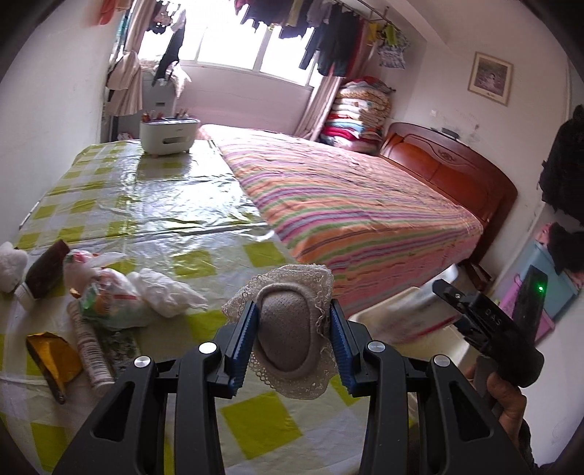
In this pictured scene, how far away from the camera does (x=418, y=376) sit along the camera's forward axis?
0.060 meters

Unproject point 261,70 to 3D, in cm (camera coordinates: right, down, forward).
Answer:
(-37.2, -217.0, 208.2)

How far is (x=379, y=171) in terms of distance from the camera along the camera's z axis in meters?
1.477

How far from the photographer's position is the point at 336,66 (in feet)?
6.206

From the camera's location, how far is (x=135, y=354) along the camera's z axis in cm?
15.8

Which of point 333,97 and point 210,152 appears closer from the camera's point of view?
point 210,152

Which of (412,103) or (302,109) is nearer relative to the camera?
(412,103)

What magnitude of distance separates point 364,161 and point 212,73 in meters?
1.947

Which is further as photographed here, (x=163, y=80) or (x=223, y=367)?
(x=163, y=80)

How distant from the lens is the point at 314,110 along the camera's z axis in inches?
99.53

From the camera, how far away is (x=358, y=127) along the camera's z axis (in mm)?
2229

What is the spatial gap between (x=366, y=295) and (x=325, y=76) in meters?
2.825

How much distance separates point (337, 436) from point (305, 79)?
3282mm

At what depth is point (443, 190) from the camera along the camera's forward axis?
1.729 metres

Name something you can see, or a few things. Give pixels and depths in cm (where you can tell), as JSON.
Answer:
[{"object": "brown packet", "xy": [47, 270]}, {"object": "striped cover", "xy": [347, 205], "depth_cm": 59.9}, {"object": "white organiser box", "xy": [170, 137], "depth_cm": 57.1}, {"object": "gold wrapper", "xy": [55, 354]}, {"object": "checked table", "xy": [256, 413], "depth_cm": 15.7}, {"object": "white tube", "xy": [91, 351]}]

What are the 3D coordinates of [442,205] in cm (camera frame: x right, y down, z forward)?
(109.7, -31.1, 134.2)

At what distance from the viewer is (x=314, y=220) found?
1.572 ft

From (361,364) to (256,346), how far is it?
0.066 meters
